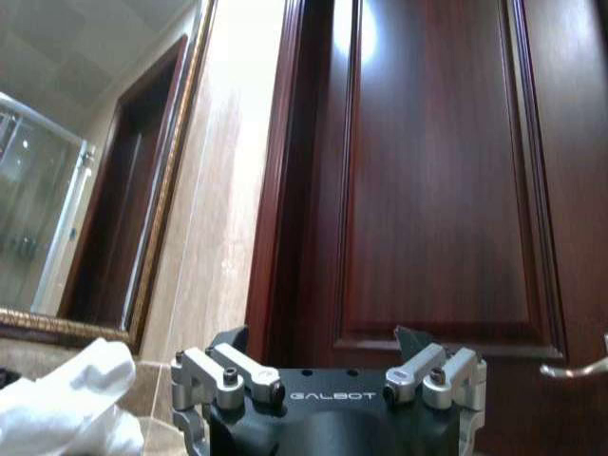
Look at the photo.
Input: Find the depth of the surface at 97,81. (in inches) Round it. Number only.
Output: 84
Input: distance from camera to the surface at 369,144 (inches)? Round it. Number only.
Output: 32
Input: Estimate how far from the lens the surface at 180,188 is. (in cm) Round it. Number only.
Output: 108
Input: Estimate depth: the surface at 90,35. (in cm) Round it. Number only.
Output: 185
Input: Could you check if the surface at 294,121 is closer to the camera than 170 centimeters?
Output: yes
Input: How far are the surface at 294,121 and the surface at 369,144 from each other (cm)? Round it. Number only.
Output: 22
